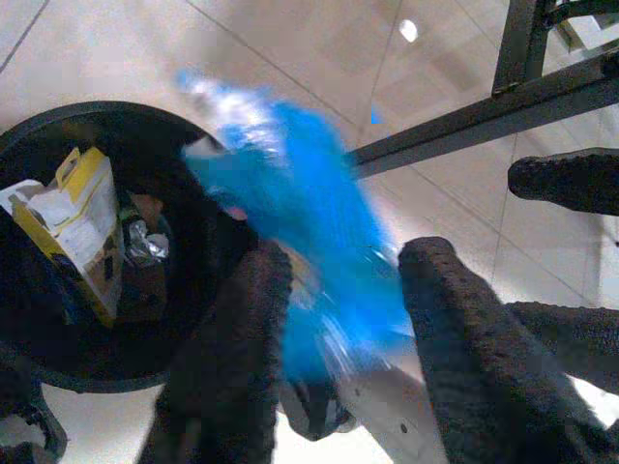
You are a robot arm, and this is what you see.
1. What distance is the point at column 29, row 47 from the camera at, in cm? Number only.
52.8
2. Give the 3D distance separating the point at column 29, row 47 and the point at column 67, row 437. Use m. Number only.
0.505
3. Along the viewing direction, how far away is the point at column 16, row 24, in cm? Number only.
52.5
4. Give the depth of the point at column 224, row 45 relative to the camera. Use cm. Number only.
67.6
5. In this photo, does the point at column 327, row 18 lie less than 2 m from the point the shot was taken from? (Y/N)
Y.
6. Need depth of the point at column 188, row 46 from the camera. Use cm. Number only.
64.1
